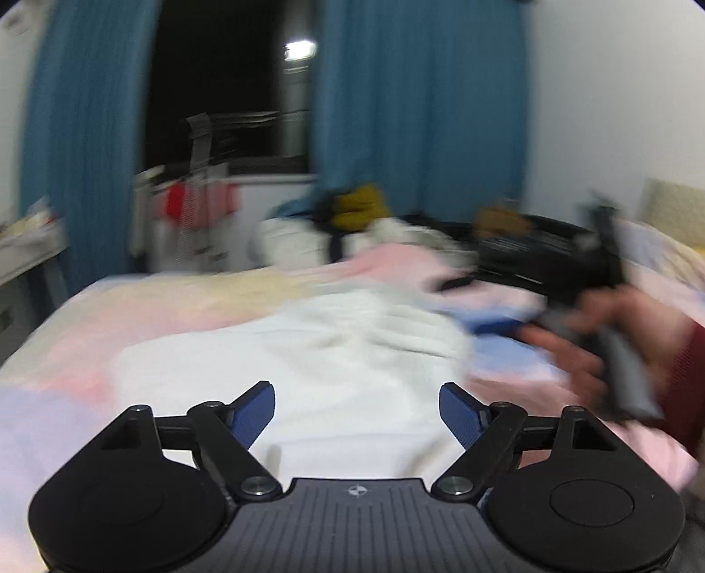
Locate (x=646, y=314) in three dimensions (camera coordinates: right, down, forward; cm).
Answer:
(19.5, 1.6, 16.1)

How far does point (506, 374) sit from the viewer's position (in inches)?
15.39

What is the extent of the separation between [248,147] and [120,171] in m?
0.757

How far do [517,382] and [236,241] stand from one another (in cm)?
166.5

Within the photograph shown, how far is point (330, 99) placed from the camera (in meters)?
1.510

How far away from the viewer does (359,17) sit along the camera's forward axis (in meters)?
1.401

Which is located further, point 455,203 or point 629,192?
point 455,203

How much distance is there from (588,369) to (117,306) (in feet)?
2.203

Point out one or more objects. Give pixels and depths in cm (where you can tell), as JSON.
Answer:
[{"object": "white garment", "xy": [336, 367]}, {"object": "bed", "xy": [84, 326], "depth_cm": 45.1}, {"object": "dark window", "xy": [229, 79]}]

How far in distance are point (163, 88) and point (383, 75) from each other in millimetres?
1275

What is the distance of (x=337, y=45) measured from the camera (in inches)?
56.18

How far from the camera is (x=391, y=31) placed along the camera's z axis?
1474 mm

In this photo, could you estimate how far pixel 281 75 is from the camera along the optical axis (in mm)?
1674

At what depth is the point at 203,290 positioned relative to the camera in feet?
1.871

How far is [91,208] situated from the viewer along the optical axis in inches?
57.14

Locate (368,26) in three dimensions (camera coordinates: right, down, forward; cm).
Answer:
(7.6, -140.4, 142.1)

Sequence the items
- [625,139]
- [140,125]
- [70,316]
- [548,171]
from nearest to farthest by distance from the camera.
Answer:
[70,316] → [625,139] → [140,125] → [548,171]

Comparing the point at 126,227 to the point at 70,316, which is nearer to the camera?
the point at 70,316
